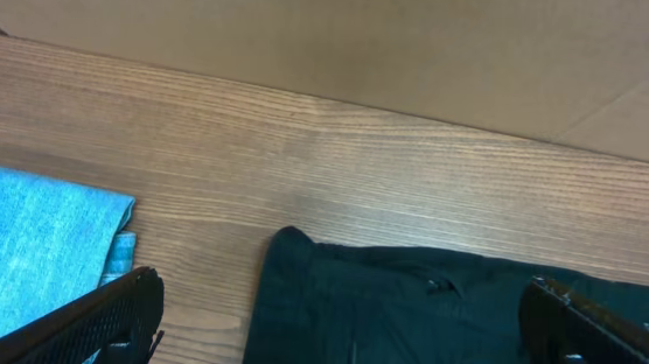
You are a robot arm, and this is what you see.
Which way is the black cloth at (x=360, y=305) from the hand, and how far along each of the hand's axes?
2 cm to the right, 22 cm down and 19 cm forward
